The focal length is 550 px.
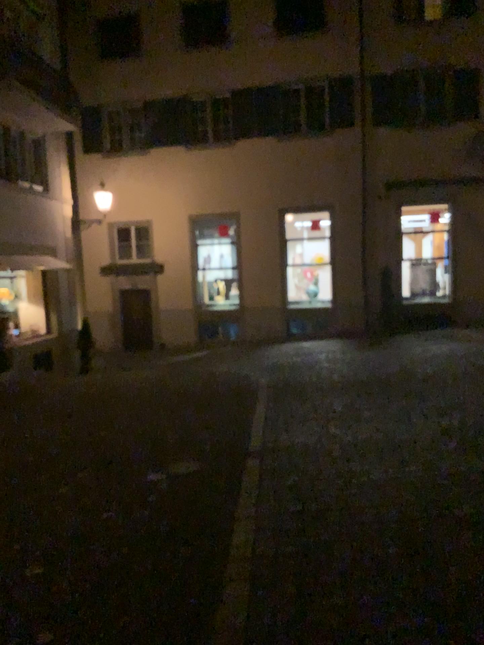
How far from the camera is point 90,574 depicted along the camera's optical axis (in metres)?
3.14

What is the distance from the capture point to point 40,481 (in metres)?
4.73

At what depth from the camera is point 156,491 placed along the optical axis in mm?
4535

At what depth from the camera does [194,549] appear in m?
3.44

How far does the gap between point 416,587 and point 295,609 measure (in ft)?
2.18

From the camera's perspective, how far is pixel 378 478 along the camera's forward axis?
4477mm

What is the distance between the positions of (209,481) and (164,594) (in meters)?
1.86

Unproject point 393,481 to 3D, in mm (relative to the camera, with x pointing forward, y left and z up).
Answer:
(4395, -1227, -1337)

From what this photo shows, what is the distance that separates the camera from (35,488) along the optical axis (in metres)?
4.55

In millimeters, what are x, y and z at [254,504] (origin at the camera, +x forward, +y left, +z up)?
(4164, -104, -1440)

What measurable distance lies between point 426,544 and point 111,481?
2687 millimetres

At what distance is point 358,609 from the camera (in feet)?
8.72

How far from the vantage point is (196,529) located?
3734 millimetres

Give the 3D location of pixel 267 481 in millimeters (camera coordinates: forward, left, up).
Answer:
(4641, -224, -1412)

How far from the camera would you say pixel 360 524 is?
3680 mm
